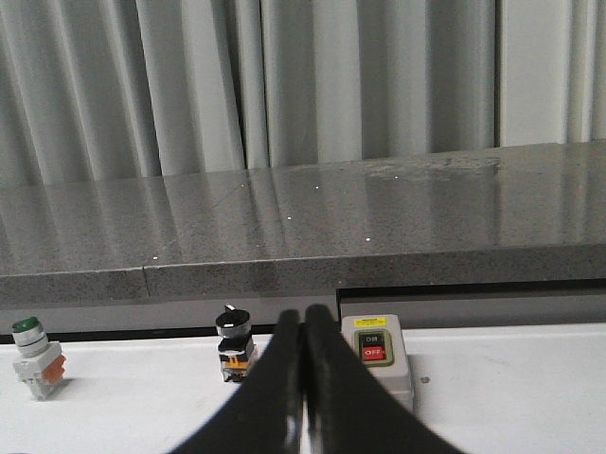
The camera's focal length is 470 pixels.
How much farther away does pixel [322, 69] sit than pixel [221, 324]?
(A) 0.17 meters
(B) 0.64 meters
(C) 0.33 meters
(B) 0.64 meters
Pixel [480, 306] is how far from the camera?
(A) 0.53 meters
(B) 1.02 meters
(A) 0.53 meters
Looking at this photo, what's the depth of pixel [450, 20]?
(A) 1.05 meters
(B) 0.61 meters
(A) 1.05 meters
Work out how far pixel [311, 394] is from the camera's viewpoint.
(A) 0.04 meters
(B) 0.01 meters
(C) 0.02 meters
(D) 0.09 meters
(D) 0.09 meters
